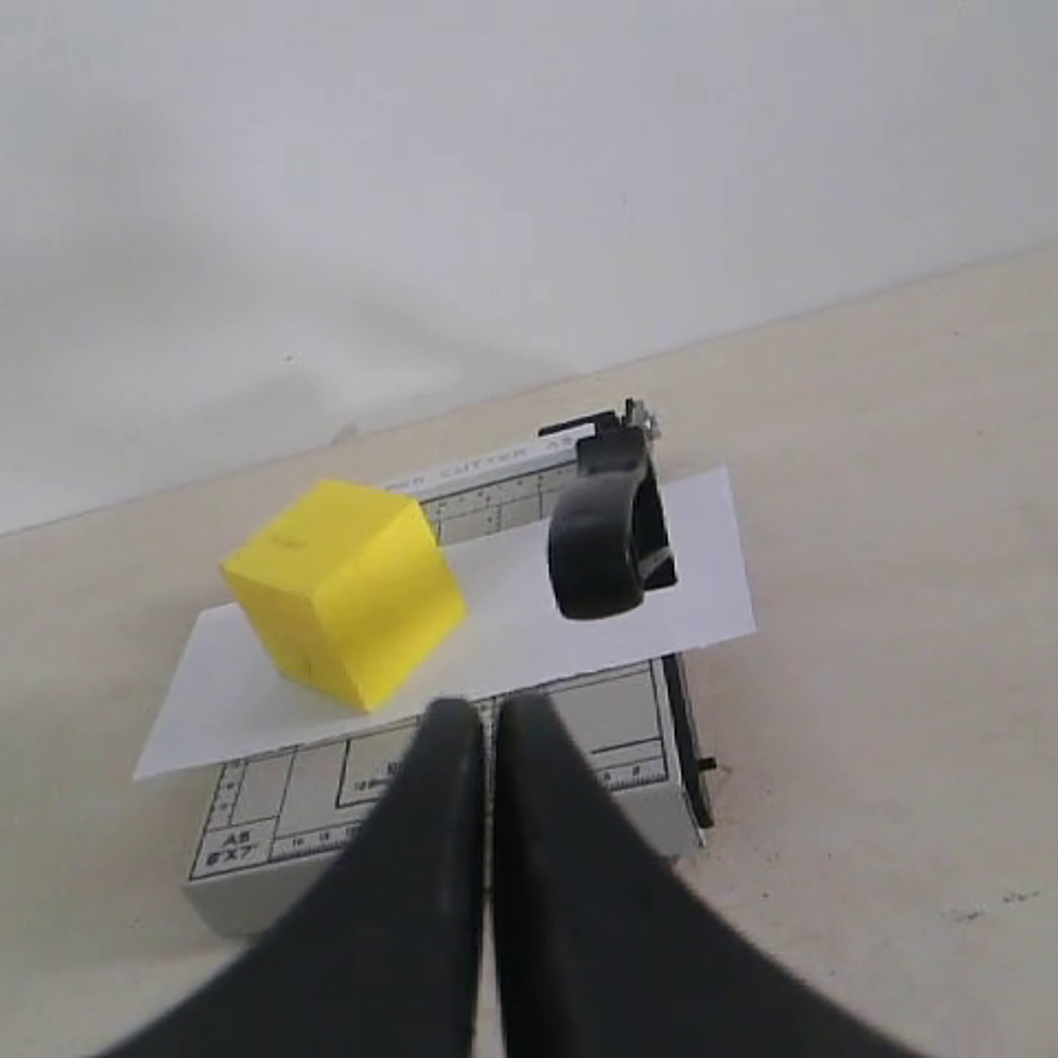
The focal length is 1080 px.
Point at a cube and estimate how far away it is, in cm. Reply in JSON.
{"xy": [347, 589], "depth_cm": 39.7}
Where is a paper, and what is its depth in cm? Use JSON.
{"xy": [228, 706], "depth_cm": 45.0}
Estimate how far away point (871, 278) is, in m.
0.622
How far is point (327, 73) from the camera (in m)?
0.571
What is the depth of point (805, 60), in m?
0.556
